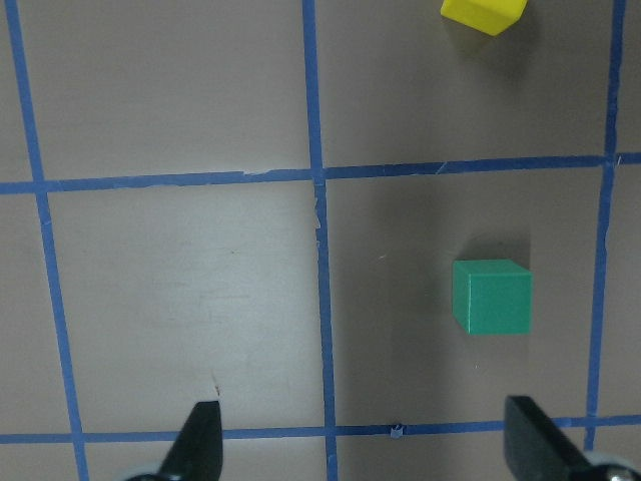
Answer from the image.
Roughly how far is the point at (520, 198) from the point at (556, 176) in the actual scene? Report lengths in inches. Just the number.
1.3
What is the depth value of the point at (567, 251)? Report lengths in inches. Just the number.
15.7
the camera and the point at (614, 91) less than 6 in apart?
Nope
